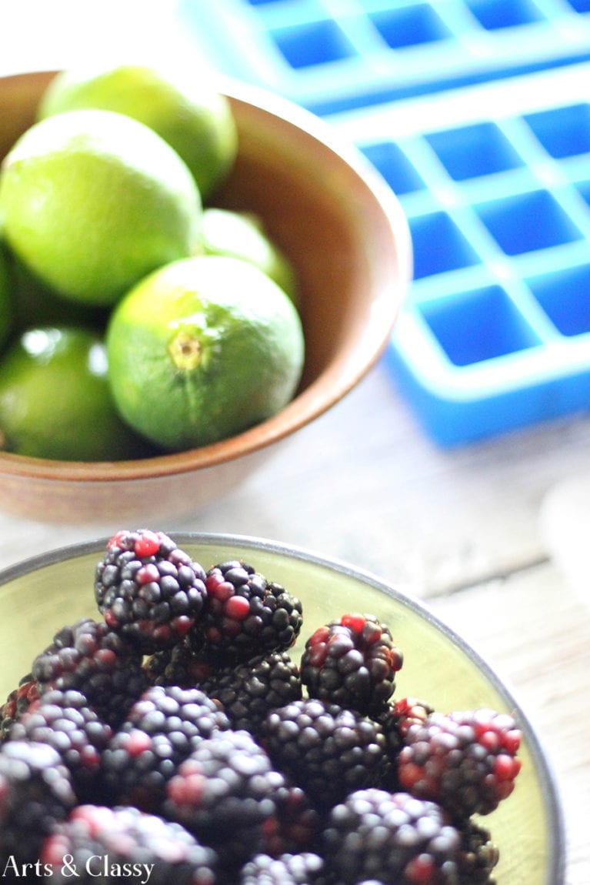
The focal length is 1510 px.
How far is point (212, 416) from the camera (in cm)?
37.6
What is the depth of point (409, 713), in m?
0.32
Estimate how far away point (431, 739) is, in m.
0.30
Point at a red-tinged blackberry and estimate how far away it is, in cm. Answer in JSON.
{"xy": [226, 794], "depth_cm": 27.9}
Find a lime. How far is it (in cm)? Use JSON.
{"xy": [204, 350], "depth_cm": 37.1}
